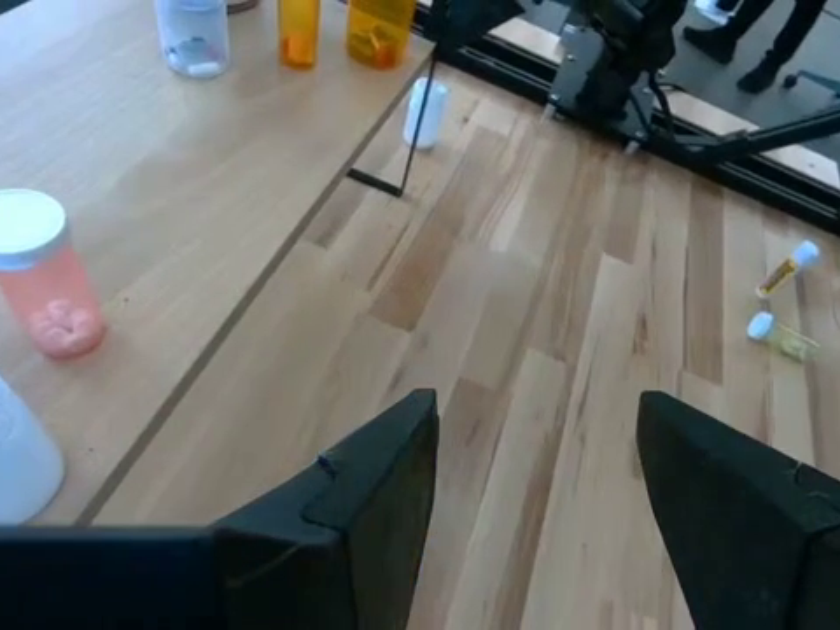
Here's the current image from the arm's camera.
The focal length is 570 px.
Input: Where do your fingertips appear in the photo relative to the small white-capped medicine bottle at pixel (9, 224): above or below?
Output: Below.
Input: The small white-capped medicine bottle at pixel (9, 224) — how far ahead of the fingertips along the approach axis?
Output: 7 cm.
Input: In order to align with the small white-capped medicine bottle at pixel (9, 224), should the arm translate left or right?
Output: Left.
